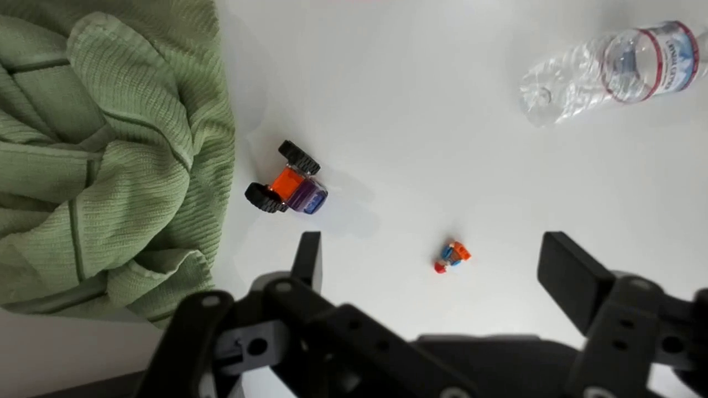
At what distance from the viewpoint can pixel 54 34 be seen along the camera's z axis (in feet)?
0.964

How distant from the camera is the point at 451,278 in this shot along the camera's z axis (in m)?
0.404

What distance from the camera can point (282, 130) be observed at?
355 millimetres

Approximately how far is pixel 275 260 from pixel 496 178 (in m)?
0.225

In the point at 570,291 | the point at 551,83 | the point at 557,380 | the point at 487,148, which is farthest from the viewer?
the point at 487,148

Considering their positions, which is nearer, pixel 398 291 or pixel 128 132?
pixel 128 132

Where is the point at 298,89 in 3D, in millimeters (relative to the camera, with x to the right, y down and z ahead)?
(-51, -97, 351)

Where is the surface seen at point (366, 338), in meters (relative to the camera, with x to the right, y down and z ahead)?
(0.002, 0.029, 0.087)

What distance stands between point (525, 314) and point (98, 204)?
0.399m

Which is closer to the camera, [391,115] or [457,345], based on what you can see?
[457,345]

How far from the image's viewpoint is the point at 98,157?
29.7 cm

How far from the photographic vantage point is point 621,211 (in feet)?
1.383

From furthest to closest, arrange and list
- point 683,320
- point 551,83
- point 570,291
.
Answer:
point 551,83, point 570,291, point 683,320

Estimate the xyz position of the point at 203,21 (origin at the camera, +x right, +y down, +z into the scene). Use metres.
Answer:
(-0.113, -0.134, 0.300)

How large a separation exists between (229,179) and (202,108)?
0.064 meters

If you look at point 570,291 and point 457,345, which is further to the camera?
point 570,291

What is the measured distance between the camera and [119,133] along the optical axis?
11.85 inches

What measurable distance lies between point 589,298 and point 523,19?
324 mm

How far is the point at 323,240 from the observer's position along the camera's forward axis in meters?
0.376

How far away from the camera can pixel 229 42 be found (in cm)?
33.6

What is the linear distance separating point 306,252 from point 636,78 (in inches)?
12.66

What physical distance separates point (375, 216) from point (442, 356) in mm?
292

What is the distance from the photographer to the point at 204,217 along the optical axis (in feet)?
1.123
